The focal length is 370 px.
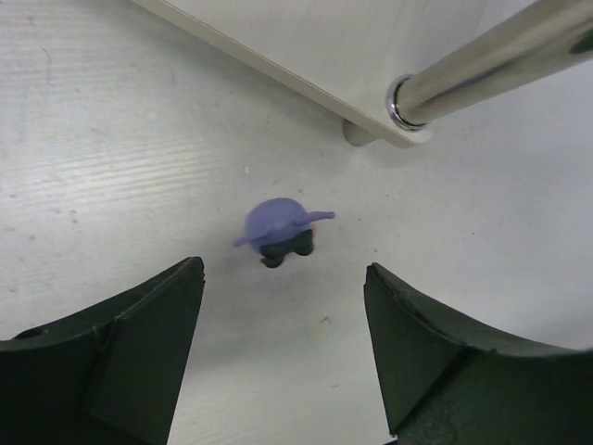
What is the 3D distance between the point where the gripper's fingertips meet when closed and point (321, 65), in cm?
10.5

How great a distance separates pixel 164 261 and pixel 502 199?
0.264 metres

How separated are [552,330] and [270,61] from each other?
0.325 m

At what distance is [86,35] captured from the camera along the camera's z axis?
0.692ft

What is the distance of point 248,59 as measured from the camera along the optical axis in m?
0.180

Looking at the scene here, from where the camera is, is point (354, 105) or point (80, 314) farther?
point (354, 105)

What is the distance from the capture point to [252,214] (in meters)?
0.200

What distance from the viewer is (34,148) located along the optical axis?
20.5cm

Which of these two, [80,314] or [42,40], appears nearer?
[80,314]

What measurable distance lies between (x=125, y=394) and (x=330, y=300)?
186 millimetres

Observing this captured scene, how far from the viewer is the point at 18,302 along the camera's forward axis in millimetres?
205

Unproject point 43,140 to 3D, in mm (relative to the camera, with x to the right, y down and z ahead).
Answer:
(-144, -49, 206)

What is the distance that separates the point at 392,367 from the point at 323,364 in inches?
6.53

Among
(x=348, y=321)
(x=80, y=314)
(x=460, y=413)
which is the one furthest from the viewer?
(x=348, y=321)

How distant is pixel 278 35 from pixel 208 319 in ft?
0.559

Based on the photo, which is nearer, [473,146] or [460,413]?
[460,413]

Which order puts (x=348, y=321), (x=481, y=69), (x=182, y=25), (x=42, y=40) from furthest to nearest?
(x=348, y=321)
(x=42, y=40)
(x=182, y=25)
(x=481, y=69)

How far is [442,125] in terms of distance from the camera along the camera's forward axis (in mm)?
278

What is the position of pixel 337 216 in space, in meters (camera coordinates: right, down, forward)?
(0.030, -0.007, 0.257)

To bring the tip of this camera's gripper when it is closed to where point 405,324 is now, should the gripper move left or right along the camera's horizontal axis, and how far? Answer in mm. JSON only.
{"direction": "right", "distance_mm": 33}

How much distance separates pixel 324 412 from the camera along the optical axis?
259 millimetres

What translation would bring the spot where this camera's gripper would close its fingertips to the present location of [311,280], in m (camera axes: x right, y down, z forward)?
(0.017, 0.020, 0.104)

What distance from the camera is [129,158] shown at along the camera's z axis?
0.219m

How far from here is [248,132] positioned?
238 millimetres

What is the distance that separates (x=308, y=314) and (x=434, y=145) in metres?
0.159

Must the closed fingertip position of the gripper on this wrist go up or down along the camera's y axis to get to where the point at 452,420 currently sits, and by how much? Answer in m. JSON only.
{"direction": "down", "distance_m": 0.019}

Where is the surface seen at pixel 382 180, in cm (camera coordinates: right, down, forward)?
(6.4, -3.4, 26.6)
